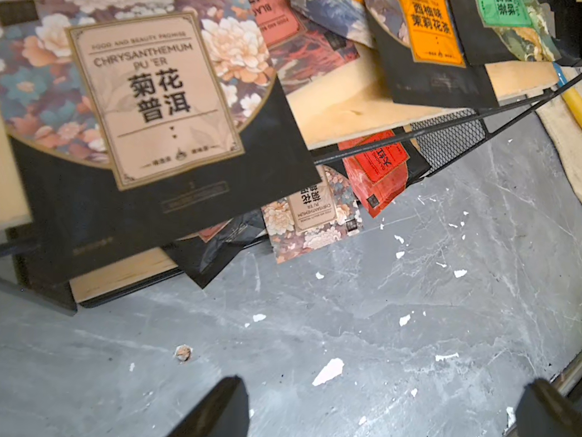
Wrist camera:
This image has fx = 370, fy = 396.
pixel column 133, row 331 observed depth: 27.3 centimetres
pixel column 294, row 234 depth estimate: 29.7 centimetres
depth of pixel column 31, row 173: 12.2 centimetres
lens-to-pixel column 128, row 202 distance: 12.5 centimetres
